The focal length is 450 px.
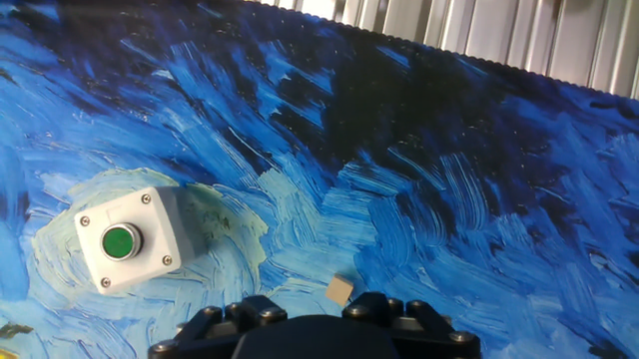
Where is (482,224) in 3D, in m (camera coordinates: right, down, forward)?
(0.144, 0.045, 0.405)

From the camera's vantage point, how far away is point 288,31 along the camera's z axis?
1.369ft

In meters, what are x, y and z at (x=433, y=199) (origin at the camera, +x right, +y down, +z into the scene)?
(0.100, 0.022, 0.407)

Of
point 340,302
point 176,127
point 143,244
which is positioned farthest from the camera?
point 176,127

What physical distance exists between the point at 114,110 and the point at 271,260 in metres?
0.202

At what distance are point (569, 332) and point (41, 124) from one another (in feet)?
1.698

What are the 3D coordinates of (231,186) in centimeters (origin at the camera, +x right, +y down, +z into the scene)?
(-8.4, 1.1, 41.5)

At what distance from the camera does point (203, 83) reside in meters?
0.419

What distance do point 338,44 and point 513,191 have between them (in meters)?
0.207

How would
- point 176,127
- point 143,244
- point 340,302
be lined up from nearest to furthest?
point 143,244 < point 340,302 < point 176,127

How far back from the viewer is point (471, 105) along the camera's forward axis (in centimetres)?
40.8

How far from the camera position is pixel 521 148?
406 mm

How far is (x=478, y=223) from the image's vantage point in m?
0.406

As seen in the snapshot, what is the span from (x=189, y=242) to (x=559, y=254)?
32.2 cm

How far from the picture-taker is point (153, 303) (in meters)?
0.416

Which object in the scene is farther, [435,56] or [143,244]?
[435,56]

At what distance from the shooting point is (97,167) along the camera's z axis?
421 millimetres

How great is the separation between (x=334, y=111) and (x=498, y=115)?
0.147 meters

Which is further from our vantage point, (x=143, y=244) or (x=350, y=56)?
(x=350, y=56)

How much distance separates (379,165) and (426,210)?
0.194 feet

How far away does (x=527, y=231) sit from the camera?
0.404m

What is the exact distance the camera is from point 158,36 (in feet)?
1.385
